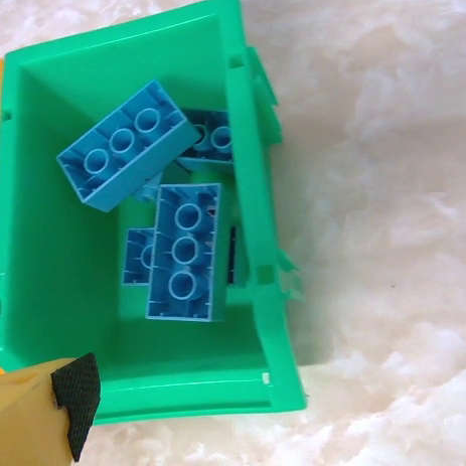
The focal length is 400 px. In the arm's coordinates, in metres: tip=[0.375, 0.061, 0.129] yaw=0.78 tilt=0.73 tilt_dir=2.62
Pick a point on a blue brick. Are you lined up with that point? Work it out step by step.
Blue brick: pixel (128, 148)
Going straight down, the gripper lands at: (335, 350)
Gap right in the picture ≈ -0.090 m
Gap up in the picture ≈ 0.096 m
Picture right, in the arm's axes = (cos(yaw), sin(yaw)) = (cos(0.78), sin(0.78)) = (0.711, 0.703)
Picture up, in the arm's axes = (-sin(yaw), cos(yaw)) = (-0.703, 0.711)
Move = gap right × picture right + gap up × picture up = -0.090 × (0.711, 0.703) + 0.096 × (-0.703, 0.711) = (-0.131, 0.005) m
New position = tip + move = (0.375, 0.061) + (-0.131, 0.005) = (0.244, 0.066) m
Length of the move = √((-0.131)² + 0.005²) = 0.131 m
Lined up (within 0.02 m)? 0.131 ≥ 0.02, so no
